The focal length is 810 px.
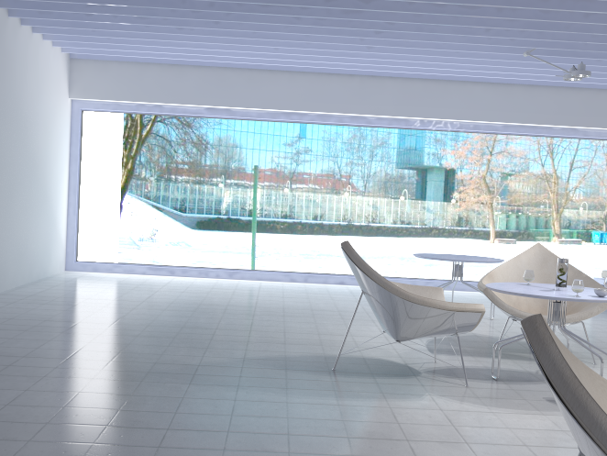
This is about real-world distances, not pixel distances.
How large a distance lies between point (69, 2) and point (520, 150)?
686 centimetres

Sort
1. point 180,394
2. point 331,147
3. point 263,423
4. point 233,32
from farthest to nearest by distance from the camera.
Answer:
point 331,147
point 233,32
point 180,394
point 263,423

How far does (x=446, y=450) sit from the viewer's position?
10.7ft

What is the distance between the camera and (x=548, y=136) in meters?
9.69

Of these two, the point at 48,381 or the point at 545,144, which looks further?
the point at 545,144

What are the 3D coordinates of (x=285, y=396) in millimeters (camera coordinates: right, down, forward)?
(-89, 839, 4022)

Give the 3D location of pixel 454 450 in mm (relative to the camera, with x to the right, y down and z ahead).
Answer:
(612, 901, 3285)

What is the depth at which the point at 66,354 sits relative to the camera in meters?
4.75

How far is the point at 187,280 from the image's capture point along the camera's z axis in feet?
30.3

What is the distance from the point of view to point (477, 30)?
6.98 meters

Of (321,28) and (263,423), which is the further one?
(321,28)

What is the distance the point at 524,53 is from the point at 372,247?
4350 millimetres

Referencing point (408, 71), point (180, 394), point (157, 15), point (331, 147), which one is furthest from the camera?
point (331, 147)

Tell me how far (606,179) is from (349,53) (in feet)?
16.2

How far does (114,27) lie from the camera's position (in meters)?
7.58

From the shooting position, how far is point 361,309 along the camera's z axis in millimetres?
7494

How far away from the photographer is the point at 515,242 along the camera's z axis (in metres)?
11.4

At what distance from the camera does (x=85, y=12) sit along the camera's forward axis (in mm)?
6880

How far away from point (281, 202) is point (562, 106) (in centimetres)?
389

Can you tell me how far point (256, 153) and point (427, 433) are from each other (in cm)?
802

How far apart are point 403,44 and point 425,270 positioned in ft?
14.4

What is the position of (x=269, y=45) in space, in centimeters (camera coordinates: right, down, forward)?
(-34, -178, 798)
